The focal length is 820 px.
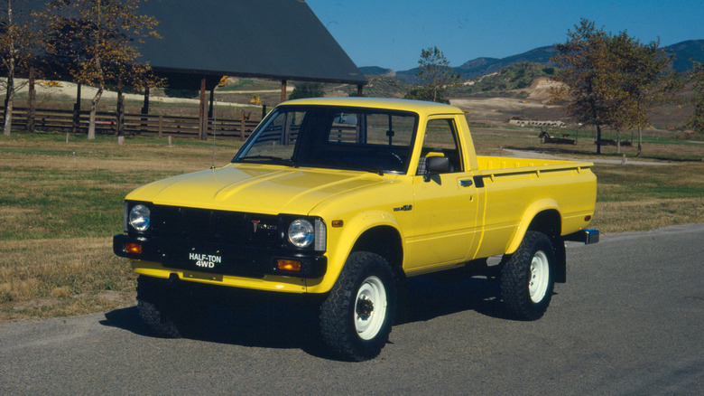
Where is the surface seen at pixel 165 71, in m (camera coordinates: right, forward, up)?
(-9.40, 41.62, 6.35)

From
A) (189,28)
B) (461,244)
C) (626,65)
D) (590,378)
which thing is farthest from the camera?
(626,65)

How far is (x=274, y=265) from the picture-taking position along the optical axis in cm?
580

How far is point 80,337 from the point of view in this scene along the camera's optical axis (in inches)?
268

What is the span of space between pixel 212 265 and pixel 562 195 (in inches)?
169

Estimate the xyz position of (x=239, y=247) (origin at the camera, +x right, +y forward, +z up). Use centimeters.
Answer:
(-81, 593, -35)

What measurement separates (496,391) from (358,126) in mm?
3034

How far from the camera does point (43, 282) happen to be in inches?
349

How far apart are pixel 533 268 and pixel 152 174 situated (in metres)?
18.6

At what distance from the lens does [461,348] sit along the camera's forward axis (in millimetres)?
6945

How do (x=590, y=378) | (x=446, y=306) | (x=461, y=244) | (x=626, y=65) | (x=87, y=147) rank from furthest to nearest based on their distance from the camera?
(x=626, y=65), (x=87, y=147), (x=446, y=306), (x=461, y=244), (x=590, y=378)

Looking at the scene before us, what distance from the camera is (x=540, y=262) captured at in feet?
27.8

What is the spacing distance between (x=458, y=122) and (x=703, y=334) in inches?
118

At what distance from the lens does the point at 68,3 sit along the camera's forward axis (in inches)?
1599

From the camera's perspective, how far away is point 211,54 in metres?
42.8

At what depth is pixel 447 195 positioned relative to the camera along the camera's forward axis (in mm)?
7203

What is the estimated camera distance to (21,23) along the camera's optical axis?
3956 cm

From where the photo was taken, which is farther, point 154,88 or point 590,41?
point 590,41

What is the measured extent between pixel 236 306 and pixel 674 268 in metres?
7.18

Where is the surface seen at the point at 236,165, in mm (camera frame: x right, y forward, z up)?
(-1054, 7555, 293)

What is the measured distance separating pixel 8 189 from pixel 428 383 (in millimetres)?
15927

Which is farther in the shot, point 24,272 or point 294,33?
point 294,33

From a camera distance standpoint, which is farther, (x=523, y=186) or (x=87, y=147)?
(x=87, y=147)
